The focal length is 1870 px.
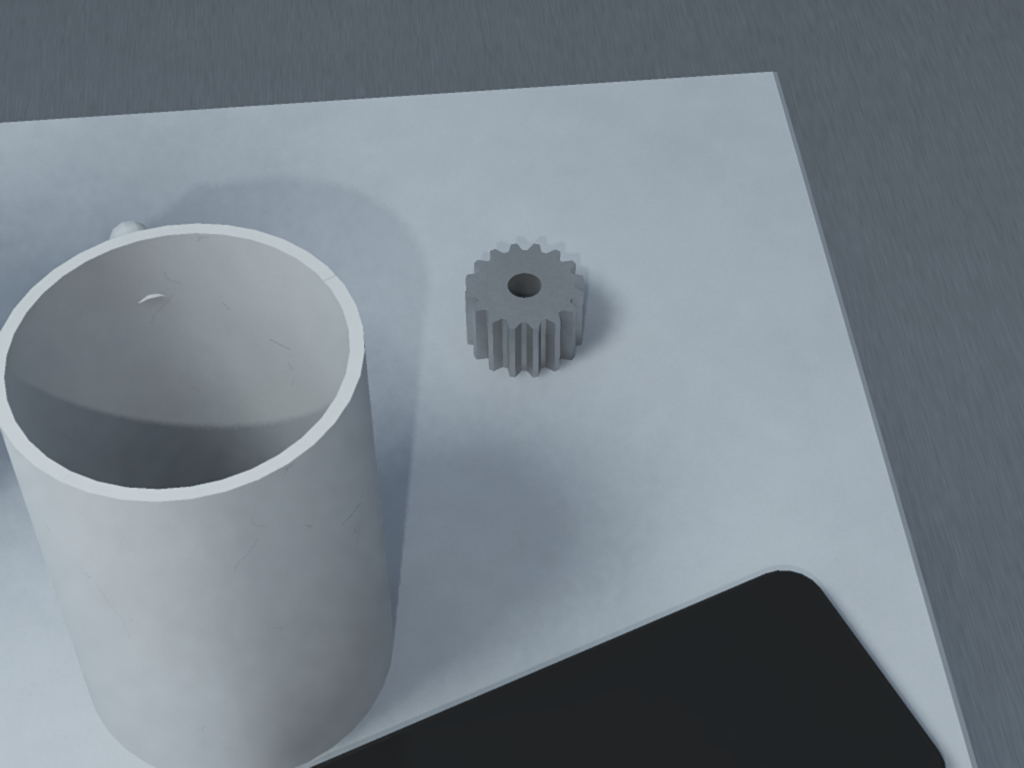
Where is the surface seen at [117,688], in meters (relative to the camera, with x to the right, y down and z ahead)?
(-0.090, 0.069, 0.424)

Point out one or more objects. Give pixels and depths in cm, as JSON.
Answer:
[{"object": "mug", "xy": [236, 564], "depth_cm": 38.1}]

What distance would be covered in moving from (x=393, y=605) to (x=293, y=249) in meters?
0.112

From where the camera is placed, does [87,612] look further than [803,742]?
No

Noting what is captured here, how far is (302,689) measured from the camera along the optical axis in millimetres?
424

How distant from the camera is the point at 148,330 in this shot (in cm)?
42.9

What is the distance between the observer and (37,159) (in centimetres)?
58.8

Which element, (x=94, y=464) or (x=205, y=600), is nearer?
(x=205, y=600)

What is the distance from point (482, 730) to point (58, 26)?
146.3 cm

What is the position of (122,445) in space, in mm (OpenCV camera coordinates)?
(-94, 15, 449)

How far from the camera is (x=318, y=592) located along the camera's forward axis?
404 millimetres

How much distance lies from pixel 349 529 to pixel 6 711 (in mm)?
115

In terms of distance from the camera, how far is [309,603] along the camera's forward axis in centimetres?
40.3

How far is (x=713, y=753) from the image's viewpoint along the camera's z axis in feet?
1.438

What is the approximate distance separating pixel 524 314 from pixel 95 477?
0.131m

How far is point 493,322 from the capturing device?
513 millimetres

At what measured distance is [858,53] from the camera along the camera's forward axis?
5.717ft

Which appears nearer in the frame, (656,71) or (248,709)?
(248,709)
